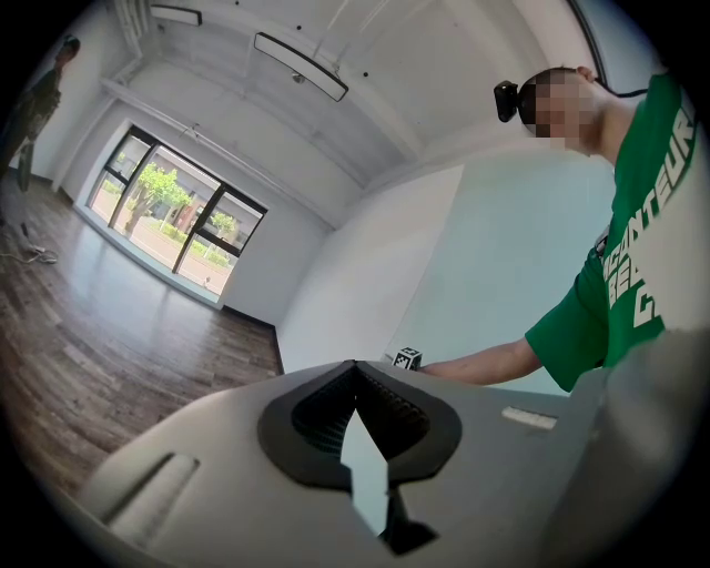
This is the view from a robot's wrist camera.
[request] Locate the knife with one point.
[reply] knife not found
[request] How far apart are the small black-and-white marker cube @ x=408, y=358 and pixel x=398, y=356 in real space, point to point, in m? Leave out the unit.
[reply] 0.04
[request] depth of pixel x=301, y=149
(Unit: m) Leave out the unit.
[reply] 2.44
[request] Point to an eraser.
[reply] not in view
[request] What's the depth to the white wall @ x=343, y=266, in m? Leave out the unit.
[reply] 1.71
